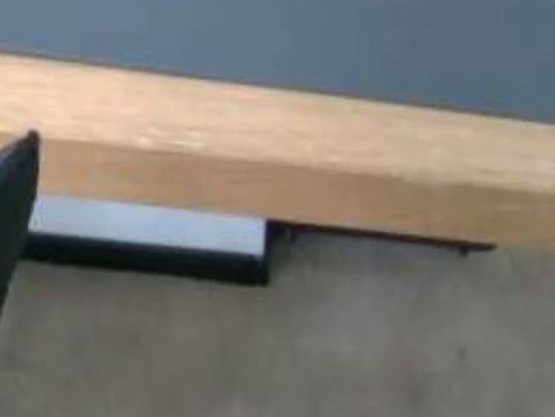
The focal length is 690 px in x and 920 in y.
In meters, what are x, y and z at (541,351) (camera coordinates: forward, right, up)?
(1.254, 0.470, -0.190)

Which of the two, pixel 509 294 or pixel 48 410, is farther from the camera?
pixel 509 294

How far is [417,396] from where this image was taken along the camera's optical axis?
1180 millimetres

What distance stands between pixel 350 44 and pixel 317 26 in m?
0.017

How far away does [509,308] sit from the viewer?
1303 millimetres

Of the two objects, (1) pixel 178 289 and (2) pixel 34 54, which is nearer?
(2) pixel 34 54

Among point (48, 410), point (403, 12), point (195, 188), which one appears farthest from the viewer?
point (48, 410)

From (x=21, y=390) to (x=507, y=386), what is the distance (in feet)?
2.684

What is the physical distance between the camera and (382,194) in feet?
0.840

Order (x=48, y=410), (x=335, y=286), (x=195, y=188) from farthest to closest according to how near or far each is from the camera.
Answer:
(x=335, y=286), (x=48, y=410), (x=195, y=188)

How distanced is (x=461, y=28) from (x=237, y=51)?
0.103m

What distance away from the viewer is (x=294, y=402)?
1150mm

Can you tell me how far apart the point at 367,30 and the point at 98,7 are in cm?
11.7

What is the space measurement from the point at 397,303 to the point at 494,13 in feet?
3.257

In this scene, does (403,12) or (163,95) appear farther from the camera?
(403,12)

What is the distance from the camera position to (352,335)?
1236 mm

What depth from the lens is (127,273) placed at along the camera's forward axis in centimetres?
127.1

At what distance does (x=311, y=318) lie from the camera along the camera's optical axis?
1.253 m

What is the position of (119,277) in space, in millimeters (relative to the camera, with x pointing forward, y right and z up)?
(1266, -293, -95)

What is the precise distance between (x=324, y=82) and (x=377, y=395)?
0.948m

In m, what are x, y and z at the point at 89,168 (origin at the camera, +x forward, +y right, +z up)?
(0.250, -0.069, 0.011)

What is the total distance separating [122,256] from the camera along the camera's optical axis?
126.3 centimetres

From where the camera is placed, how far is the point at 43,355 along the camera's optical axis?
1155mm
